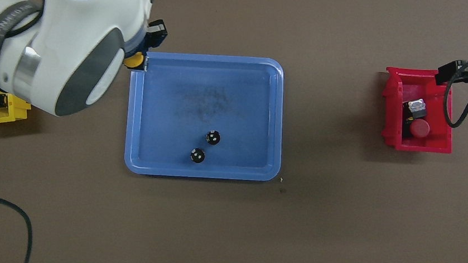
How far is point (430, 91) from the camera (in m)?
0.829
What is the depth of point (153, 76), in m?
0.861
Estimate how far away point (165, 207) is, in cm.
83.1
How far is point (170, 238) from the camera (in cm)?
81.8
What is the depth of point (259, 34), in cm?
87.6
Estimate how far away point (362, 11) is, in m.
0.881
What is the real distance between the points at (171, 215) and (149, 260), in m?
0.103
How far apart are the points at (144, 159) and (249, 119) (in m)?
0.248
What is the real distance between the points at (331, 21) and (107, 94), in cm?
53.4
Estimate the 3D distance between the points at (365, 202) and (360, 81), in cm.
26.5
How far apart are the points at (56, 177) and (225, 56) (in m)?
0.457
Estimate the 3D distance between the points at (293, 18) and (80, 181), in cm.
60.2
